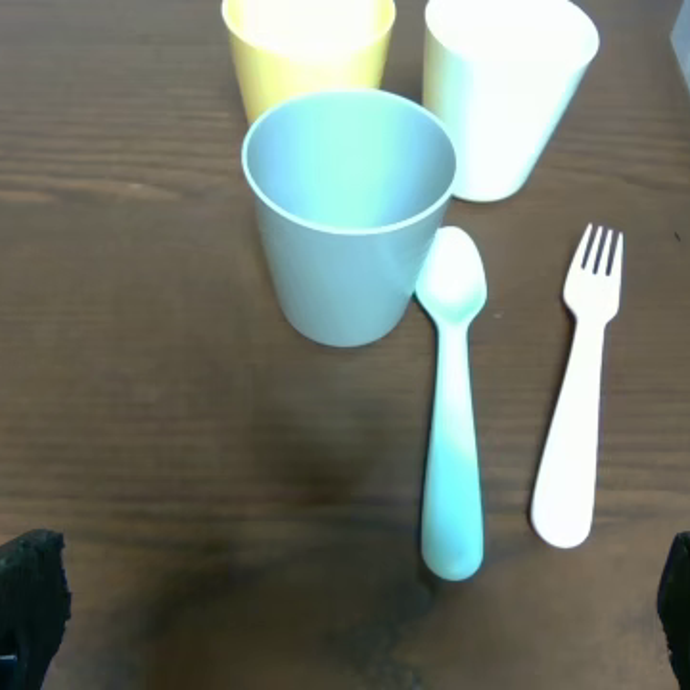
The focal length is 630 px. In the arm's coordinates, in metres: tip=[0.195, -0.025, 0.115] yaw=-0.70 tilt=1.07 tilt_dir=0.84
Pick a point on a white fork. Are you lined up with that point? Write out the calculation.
White fork: at (577, 401)
Going straight down, the gripper lands at: (325, 680)
Offset right in the picture ≈ 0.101 m
Offset up in the picture ≈ 0.103 m
Picture right, in the arm's axes = (cos(yaw), sin(yaw)) = (cos(-0.70), sin(-0.70)) = (0.765, -0.644)
Picture up, in the arm's axes = (-sin(yaw), cos(yaw)) = (0.644, 0.765)
Move = offset right · picture right + offset up · picture up = 0.101 · (0.765, -0.644) + 0.103 · (0.644, 0.765) = (0.144, 0.014) m
Target = tip + move = (0.195, -0.025) + (0.144, 0.014) = (0.339, -0.011) m
Length of the move = √(0.144² + 0.014²) = 0.145 m
Lined up (within 0.02 m)? 0.145 ≥ 0.02, so no
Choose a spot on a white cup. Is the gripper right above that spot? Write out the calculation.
White cup: at (506, 87)
Going straight down, the gripper lands at: (325, 680)
Offset right in the picture ≈ 0.066 m
Offset up in the picture ≈ 0.210 m
Picture right, in the arm's axes = (cos(yaw), sin(yaw)) = (cos(-0.70), sin(-0.70)) = (0.765, -0.644)
Picture up, in the arm's axes = (-sin(yaw), cos(yaw)) = (0.644, 0.765)
Move = offset right · picture right + offset up · picture up = 0.066 · (0.765, -0.644) + 0.210 · (0.644, 0.765) = (0.186, 0.118) m
Target = tip + move = (0.195, -0.025) + (0.186, 0.118) = (0.381, 0.093) m
Length of the move = √(0.186² + 0.118²) = 0.220 m
Lined up (within 0.02 m)? 0.220 ≥ 0.02, so no
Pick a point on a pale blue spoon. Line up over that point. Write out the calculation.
Pale blue spoon: at (451, 422)
Going straight down, the gripper lands at: (325, 680)
Offset right in the picture ≈ 0.047 m
Offset up in the picture ≈ 0.092 m
Picture right, in the arm's axes = (cos(yaw), sin(yaw)) = (cos(-0.70), sin(-0.70)) = (0.765, -0.644)
Picture up, in the arm's axes = (-sin(yaw), cos(yaw)) = (0.644, 0.765)
Move = offset right · picture right + offset up · picture up = 0.047 · (0.765, -0.644) + 0.092 · (0.644, 0.765) = (0.095, 0.040) m
Target = tip + move = (0.195, -0.025) + (0.095, 0.040) = (0.290, 0.015) m
Length of the move = √(0.095² + 0.040²) = 0.103 m
Lined up to begin with (within 0.02 m)? 0.103 ≥ 0.02, so no
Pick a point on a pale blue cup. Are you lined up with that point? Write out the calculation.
Pale blue cup: at (349, 211)
Going straight down, the gripper lands at: (325, 680)
Offset right in the picture ≈ 0.004 m
Offset up in the picture ≈ 0.181 m
Picture right, in the arm's axes = (cos(yaw), sin(yaw)) = (cos(-0.70), sin(-0.70)) = (0.765, -0.644)
Picture up, in the arm's axes = (-sin(yaw), cos(yaw)) = (0.644, 0.765)
Move = offset right · picture right + offset up · picture up = 0.004 · (0.765, -0.644) + 0.181 · (0.644, 0.765) = (0.120, 0.136) m
Target = tip + move = (0.195, -0.025) + (0.120, 0.136) = (0.315, 0.111) m
Length of the move = √(0.120² + 0.136²) = 0.181 m
Lined up (within 0.02 m)? 0.181 ≥ 0.02, so no
